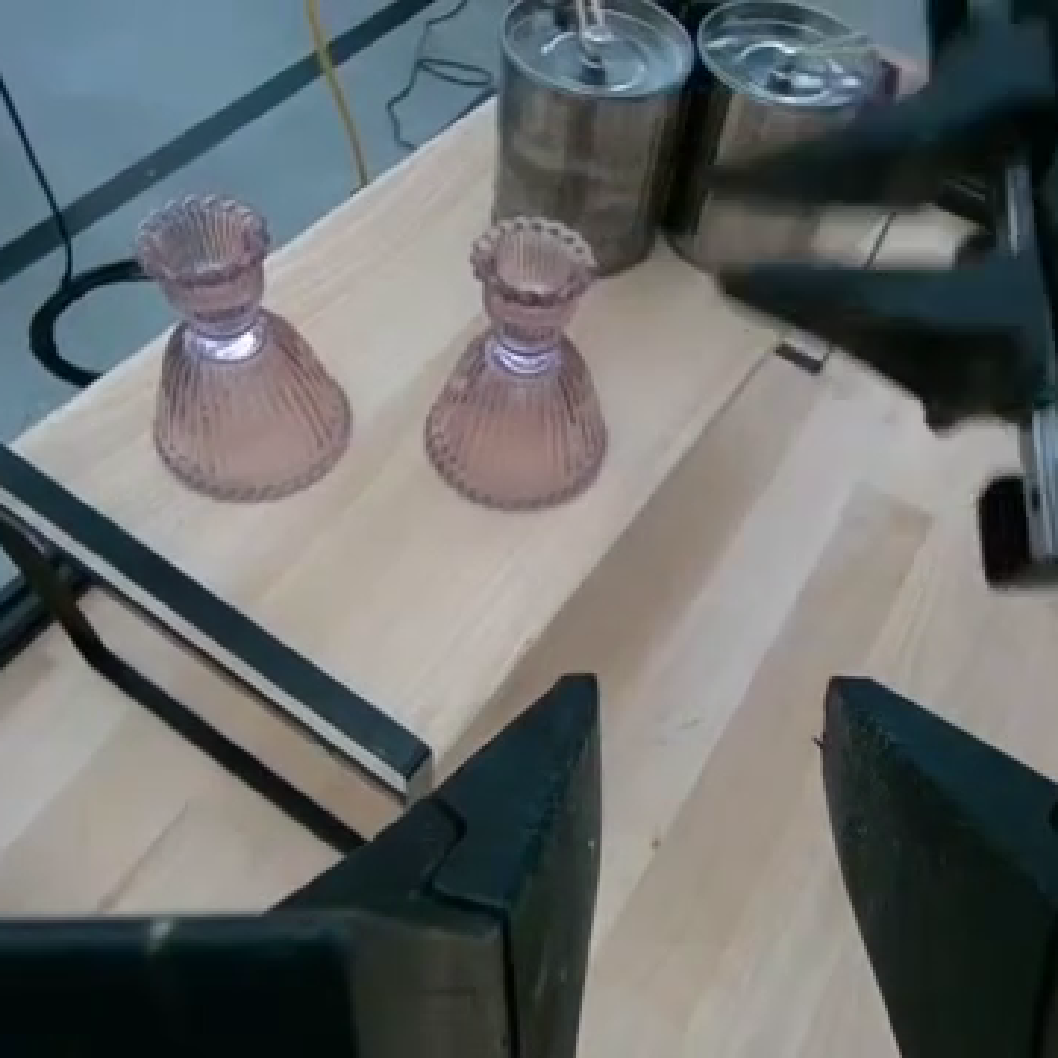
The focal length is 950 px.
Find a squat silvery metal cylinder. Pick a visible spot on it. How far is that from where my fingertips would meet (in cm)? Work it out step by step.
Where the fingertips would meet: at (704, 706), depth ≈ 11.0 cm
Squat silvery metal cylinder: at (598, 74), depth ≈ 36.5 cm
Ahead = object depth - fingertip depth = 36.5 - 11.0 = 25.5 cm
Right of the fingertips ≈ -1.7 cm
Down from the fingertips ≈ -19.8 cm
Total distance = sqrt(ahead^2 + right^2 + down^2) = sqrt(25.5^2 + (-1.7)^2 + (-19.8)^2) = 32.3 cm
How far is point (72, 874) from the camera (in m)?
0.400
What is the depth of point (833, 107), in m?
0.369
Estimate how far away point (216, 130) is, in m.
1.941
